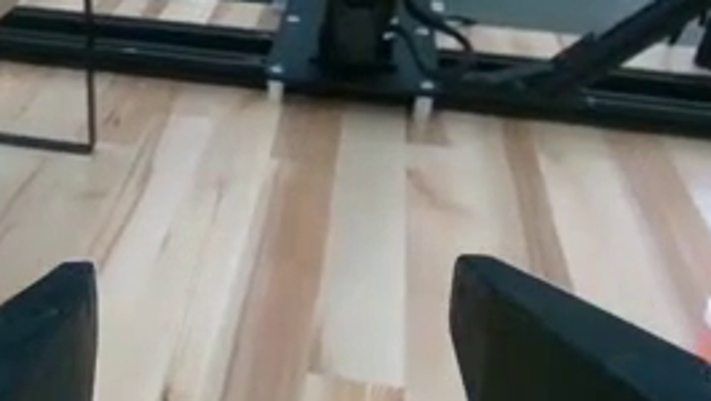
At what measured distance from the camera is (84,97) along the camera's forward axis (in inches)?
23.92

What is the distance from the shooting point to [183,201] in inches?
19.89

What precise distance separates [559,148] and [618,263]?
13.2cm

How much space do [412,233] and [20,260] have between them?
0.219 meters

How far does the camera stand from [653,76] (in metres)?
0.710

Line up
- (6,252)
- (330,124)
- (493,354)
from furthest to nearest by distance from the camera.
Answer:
(330,124)
(6,252)
(493,354)

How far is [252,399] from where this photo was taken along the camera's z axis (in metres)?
0.380

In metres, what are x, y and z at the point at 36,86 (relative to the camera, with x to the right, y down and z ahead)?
(-0.237, -0.084, 0.611)

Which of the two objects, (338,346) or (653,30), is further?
(653,30)

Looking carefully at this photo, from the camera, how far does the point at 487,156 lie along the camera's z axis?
0.603m

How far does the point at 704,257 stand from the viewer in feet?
1.732

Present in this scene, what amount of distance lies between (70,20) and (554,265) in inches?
16.93

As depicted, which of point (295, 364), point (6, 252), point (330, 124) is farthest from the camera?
point (330, 124)

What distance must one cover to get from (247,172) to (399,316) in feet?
0.508

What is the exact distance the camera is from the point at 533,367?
0.090m

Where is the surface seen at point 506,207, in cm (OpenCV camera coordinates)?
(8.7, 0.3, 55.0)

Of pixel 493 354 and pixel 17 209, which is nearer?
pixel 493 354

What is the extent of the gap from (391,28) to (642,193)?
0.208 meters

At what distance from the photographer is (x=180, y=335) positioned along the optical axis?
407 millimetres

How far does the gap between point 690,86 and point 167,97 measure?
39.2cm

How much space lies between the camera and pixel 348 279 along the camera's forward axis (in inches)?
18.24

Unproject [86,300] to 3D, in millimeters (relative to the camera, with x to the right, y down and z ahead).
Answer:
(-29, 11, 92)
